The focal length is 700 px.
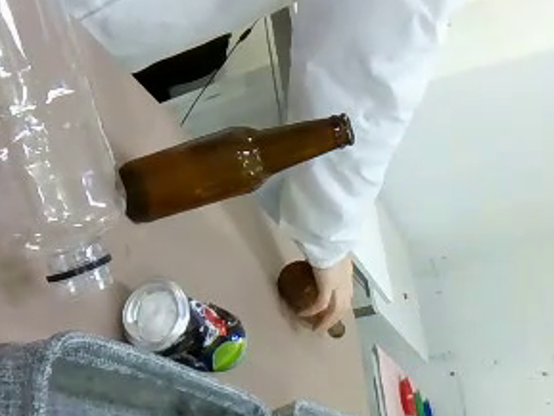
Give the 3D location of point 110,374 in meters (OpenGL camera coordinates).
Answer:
(-0.087, -0.086, -0.348)

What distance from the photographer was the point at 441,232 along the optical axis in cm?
356.6

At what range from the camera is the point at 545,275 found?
3.655 m

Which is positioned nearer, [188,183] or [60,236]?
[60,236]

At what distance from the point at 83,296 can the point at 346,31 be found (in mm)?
346

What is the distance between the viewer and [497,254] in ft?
12.409

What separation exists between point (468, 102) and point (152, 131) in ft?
6.610

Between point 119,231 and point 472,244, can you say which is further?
point 472,244

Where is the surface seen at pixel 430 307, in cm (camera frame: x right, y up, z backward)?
(87.2, -55.0, -385.2)

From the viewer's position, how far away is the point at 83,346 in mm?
300

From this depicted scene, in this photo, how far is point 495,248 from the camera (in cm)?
376.6

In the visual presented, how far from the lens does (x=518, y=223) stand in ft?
11.385

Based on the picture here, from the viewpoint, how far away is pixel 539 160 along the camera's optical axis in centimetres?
285.5

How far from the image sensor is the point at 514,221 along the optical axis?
3.436m

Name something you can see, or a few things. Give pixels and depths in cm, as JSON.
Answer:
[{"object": "black can", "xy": [181, 323], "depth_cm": 48.1}]

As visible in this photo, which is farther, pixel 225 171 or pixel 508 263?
pixel 508 263

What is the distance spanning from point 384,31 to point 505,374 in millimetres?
3362

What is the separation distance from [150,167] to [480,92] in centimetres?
207.3
